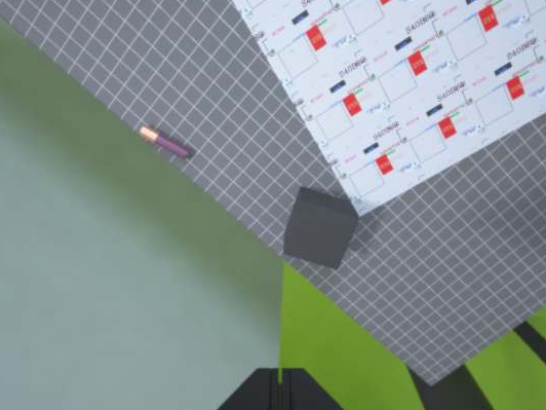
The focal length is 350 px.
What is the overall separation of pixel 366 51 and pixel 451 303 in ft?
0.873

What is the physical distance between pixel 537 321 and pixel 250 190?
1.536m

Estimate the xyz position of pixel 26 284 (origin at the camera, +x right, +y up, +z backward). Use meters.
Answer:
(-0.327, -0.105, -0.466)

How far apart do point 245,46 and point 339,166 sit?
0.131m

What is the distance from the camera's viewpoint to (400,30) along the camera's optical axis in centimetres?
28.5

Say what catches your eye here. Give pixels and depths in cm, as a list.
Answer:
- block (319, 228): 28.7 cm
- battery (164, 142): 31.3 cm

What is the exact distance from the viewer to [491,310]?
35.8 centimetres

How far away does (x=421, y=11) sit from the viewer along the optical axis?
0.281 metres

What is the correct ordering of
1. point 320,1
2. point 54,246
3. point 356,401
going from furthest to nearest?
point 356,401, point 54,246, point 320,1

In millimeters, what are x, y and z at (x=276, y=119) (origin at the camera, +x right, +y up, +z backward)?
(3, 76, -312)

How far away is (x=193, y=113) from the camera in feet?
1.032

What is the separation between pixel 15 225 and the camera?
20.67 inches

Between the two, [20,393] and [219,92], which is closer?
[219,92]

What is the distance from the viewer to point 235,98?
309 millimetres

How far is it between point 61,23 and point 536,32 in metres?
0.391

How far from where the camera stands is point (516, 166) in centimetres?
31.2

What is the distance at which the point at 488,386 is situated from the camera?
4.695 ft
